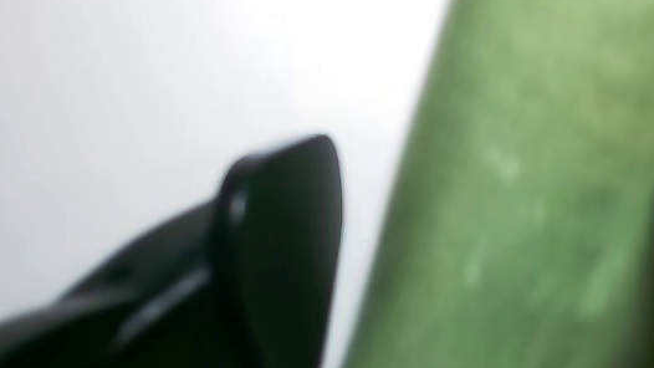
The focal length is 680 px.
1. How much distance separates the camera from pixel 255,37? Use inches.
5.1 inches
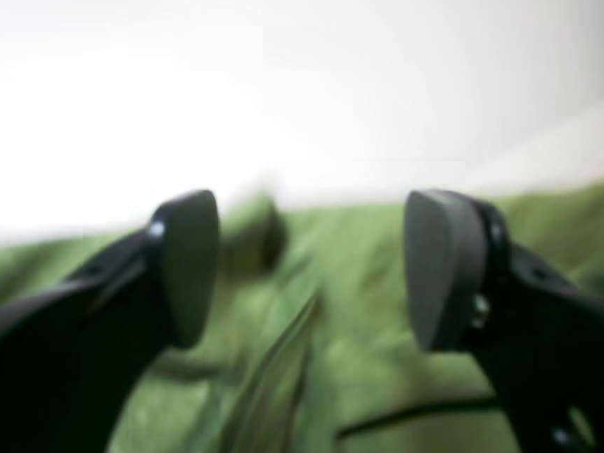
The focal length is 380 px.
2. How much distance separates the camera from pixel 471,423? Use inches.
7.2 inches
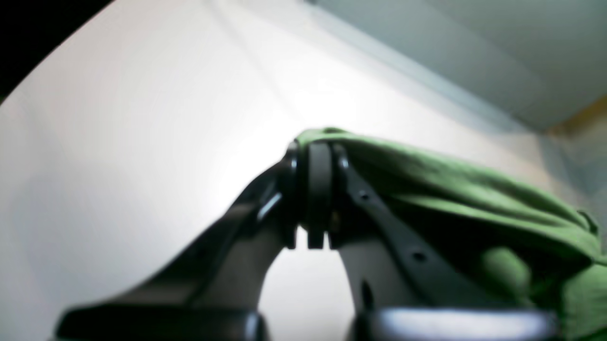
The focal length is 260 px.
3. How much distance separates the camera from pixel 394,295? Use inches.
2.4 inches
